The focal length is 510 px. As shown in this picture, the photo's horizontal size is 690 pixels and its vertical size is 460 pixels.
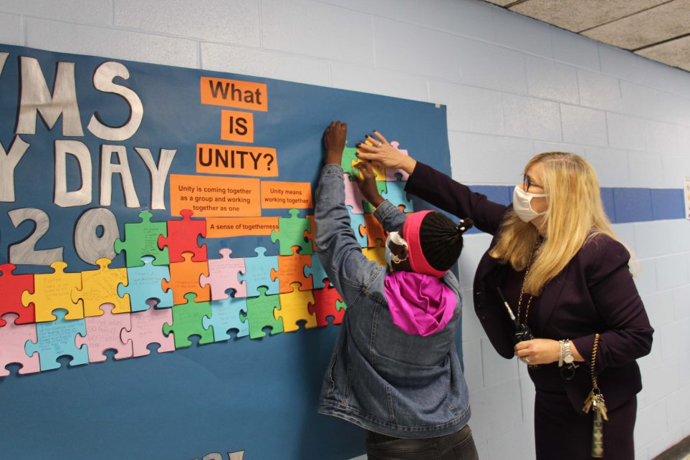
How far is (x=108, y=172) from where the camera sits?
1425 millimetres

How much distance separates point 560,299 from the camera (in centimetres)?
171

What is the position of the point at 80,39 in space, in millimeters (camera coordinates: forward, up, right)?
(1415, 524, -726)

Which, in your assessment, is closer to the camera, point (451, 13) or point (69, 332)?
point (69, 332)

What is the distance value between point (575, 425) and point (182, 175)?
1536mm

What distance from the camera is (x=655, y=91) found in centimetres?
352

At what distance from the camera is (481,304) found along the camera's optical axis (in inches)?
77.5

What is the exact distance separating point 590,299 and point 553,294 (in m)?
0.11

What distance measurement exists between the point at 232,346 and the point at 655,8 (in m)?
2.72

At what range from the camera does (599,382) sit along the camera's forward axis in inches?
68.0

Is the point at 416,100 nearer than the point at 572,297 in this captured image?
No

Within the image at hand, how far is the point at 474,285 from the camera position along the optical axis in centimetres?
199

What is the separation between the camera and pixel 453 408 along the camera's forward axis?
1.61 meters

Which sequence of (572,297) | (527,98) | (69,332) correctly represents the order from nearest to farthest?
1. (69,332)
2. (572,297)
3. (527,98)

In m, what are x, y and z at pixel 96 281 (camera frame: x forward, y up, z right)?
(1.39, -0.14, -0.67)

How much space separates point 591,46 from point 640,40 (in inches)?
13.2

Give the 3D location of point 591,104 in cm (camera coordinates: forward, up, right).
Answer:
(303, 75, 146)

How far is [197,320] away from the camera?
155cm

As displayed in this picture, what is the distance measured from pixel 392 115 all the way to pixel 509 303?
855 millimetres

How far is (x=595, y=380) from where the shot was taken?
1676 millimetres

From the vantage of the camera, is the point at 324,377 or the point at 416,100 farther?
the point at 416,100

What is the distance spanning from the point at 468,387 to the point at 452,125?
1.18 meters

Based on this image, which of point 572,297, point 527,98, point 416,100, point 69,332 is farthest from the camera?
point 527,98
